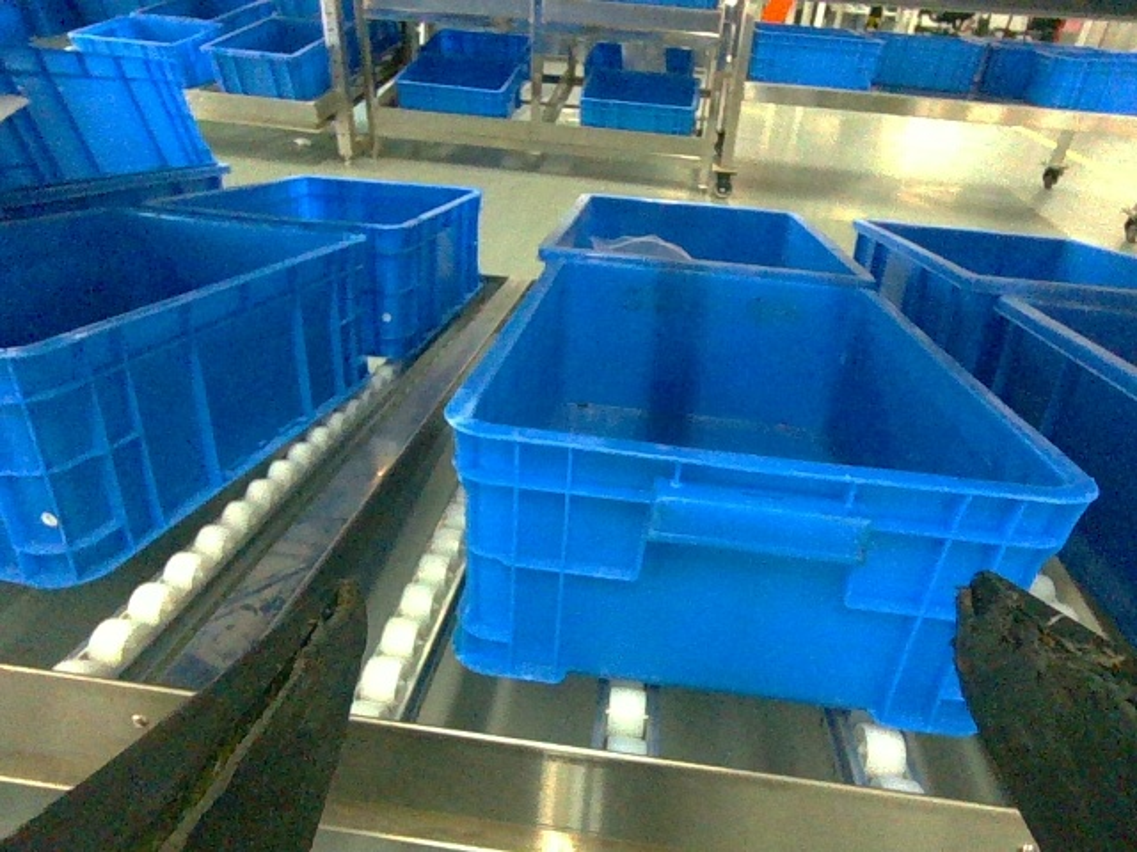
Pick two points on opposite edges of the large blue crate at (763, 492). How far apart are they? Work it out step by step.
Physical size ≈ 29.8 cm
Edge pixels: (457, 452), (1068, 532)
Size in pixels = √((1068 - 457)² + (532 - 452)²) = 616 px
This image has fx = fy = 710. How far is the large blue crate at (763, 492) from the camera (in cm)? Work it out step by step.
Depth = focal length · physical size / size in pixels = 710 · 29.8 / 616 = 34.3 cm
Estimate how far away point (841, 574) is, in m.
0.364
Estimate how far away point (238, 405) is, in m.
0.582
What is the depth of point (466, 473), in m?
0.358
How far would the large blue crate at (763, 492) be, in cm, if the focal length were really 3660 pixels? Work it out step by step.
Depth = focal length · physical size / size in pixels = 3660 · 29.8 / 616 = 177.1 cm
